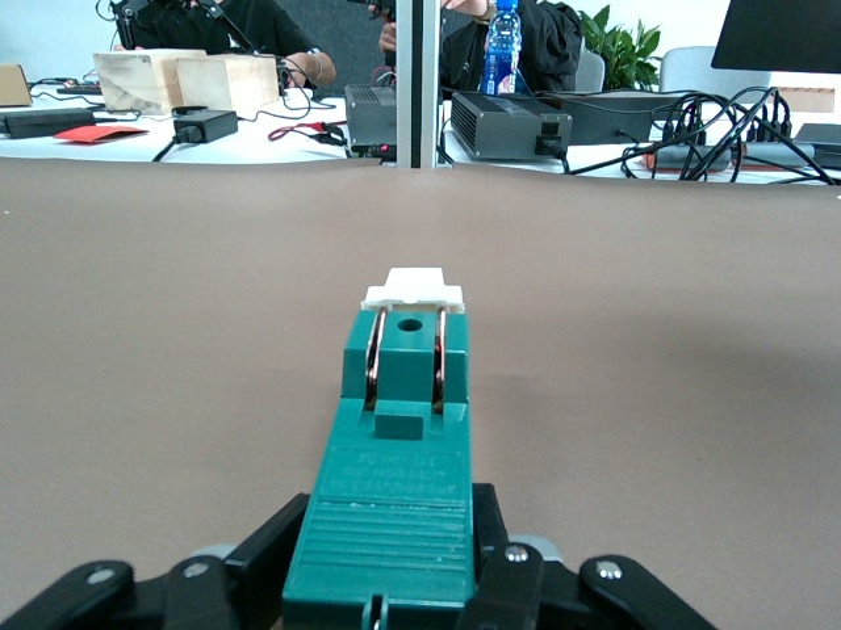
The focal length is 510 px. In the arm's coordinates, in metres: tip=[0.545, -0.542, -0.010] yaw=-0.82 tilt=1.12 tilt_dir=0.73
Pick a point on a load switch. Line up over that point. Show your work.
Load switch: pixel (396, 474)
Going straight down, the gripper lands at: (392, 512)
Offset right in the picture ~ 0.002 m
Offset up in the picture ~ -0.013 m (as if seen from straight overhead; perspective puts the point's pixel above the landing spot)
Picture right, in the arm's axes = (cos(yaw), sin(yaw)) = (cos(-0.82), sin(-0.82)) = (0.682, -0.731)
Picture up, in the arm's axes = (-sin(yaw), cos(yaw)) = (0.731, 0.682)
Move = offset right * picture right + offset up * picture up = 0.002 * (0.682, -0.731) + (-0.013) * (0.731, 0.682) = (-0.008, -0.010) m
Goal = tip + move = (0.545, -0.542) + (-0.008, -0.010) = (0.537, -0.552) m
Length of the move = sqrt((-0.008)**2 + (-0.010)**2) = 0.013 m
Lined up before the move (within 0.02 m)? 0.013 < 0.02, so yes
